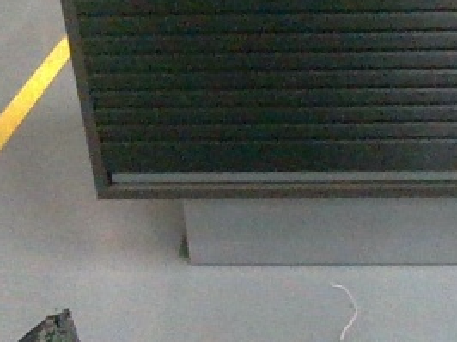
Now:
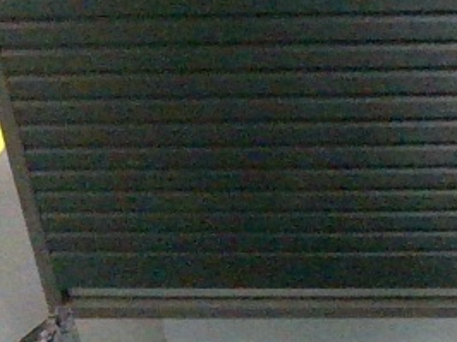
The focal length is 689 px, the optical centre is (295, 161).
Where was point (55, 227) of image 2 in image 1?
[104, 122]
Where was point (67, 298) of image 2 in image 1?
[111, 184]
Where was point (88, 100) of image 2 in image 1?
[134, 16]
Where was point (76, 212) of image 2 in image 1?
[121, 108]
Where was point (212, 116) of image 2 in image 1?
[227, 27]
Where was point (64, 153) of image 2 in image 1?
[114, 60]
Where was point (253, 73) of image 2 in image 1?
out of view
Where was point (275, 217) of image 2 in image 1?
[275, 111]
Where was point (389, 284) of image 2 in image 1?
[363, 167]
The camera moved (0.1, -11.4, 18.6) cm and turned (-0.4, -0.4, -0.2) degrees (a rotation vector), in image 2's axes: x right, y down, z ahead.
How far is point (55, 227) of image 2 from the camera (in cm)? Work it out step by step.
Same point in image 1: (104, 122)
Lens distortion: small
Corrected for the turn = (104, 122) rotated by (0.4, 0.4, 0.2) degrees = (109, 117)
Parallax in y = 117 - 227 = -110 px
Pixels from centre = 117 - 161 = -44 px
Depth = (focal length × move down - pixels from centre × move ahead) / parallax = (689 × (-11.4) - (-44) × 18.6) / (-110) = (-7854.6 - (-818.4)) / (-110) = -7036.2 / (-110) = 64.0 cm
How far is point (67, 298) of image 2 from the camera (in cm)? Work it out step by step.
Same point in image 1: (111, 184)
Lens distortion: small
Corrected for the turn = (111, 184) rotated by (0.4, 0.4, 0.2) degrees = (116, 179)
Parallax in y = 179 - 298 = -119 px
Pixels from centre = 179 - 161 = 18 px
Depth = (focal length × move down - pixels from centre × move ahead) / parallax = (689 × (-11.4) - 18 × 18.6) / (-119) = (-7854.6 - 334.8) / (-119) = -8189.4 / (-119) = 68.8 cm
